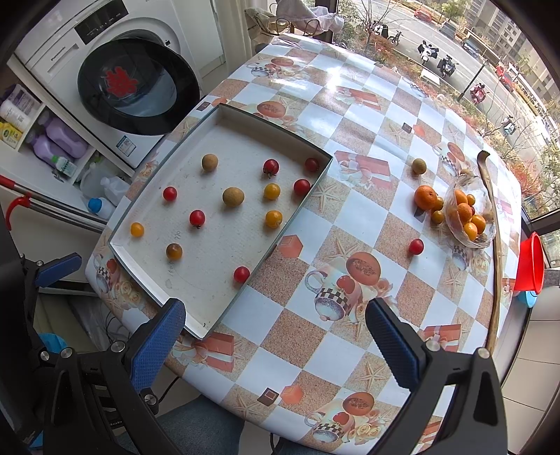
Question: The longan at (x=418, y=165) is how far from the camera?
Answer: About 0.281m

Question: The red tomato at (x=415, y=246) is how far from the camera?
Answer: About 0.257m

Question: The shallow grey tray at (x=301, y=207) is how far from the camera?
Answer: About 0.271m

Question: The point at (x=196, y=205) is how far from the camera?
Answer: About 0.293m

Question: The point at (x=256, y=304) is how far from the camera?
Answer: About 0.269m

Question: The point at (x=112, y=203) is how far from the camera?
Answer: About 0.736m

